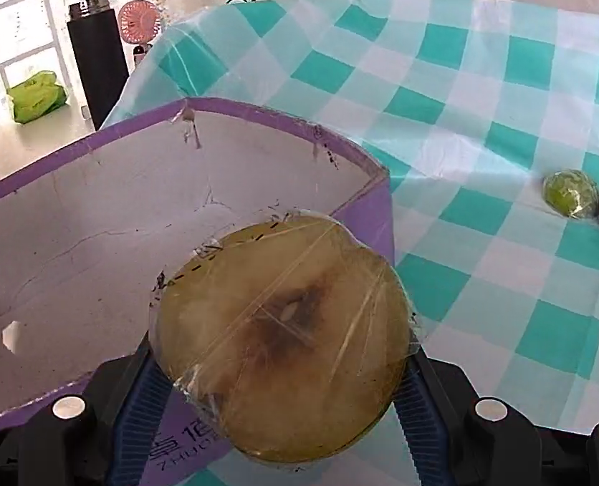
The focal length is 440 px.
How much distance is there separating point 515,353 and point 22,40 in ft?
4.356

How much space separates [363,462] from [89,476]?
0.193 m

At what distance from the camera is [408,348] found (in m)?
0.099

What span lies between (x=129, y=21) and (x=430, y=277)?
2.326 ft

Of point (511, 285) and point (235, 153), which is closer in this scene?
point (511, 285)

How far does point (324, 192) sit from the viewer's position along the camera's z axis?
1.017ft

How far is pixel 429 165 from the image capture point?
1.422 ft

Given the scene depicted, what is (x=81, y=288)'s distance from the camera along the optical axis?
1.211ft

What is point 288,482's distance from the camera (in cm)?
21.7

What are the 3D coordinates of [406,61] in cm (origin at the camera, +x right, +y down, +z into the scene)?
(13.4, -22.1, 49.9)

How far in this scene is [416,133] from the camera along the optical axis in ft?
1.407

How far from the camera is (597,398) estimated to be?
8.61 inches

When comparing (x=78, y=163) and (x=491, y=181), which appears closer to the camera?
(x=78, y=163)

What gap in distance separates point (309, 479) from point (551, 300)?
0.695ft

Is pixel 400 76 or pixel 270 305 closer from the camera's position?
pixel 270 305

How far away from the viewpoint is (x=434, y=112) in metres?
0.457

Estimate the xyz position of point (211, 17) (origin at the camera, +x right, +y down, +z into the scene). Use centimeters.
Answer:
(-9.0, -23.2, 40.6)

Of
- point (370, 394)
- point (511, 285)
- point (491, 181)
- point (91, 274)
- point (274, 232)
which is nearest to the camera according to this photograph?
point (370, 394)

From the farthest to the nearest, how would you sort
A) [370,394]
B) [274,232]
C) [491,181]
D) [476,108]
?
[476,108] > [491,181] > [274,232] > [370,394]

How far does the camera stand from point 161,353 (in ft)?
0.320

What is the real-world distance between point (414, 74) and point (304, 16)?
0.494 feet

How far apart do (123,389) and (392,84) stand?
475 mm

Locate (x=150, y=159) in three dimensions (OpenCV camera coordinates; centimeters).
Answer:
(-13.9, -7.7, 38.9)
